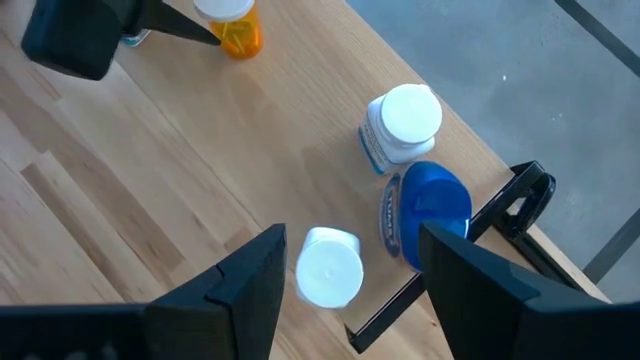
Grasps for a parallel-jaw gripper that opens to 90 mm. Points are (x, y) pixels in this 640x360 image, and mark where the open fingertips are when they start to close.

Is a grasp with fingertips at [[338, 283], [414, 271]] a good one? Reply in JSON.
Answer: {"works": false, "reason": "finger_hits_object"}

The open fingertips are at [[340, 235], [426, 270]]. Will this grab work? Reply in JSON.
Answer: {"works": false, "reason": "finger_hits_object"}

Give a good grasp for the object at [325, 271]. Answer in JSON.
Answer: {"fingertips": [[282, 258], [371, 266]]}

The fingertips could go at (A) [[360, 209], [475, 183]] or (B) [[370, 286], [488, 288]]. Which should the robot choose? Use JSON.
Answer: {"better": "A", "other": "misses"}

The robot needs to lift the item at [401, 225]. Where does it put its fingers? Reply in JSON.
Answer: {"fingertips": [[377, 184], [453, 171]]}

